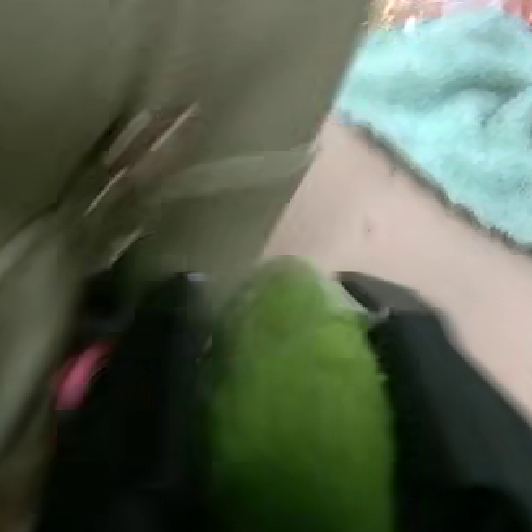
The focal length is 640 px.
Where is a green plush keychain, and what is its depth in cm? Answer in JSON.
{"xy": [297, 432], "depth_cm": 6.3}
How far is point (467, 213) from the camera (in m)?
0.271
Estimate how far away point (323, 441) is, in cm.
6.3
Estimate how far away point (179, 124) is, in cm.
8.6
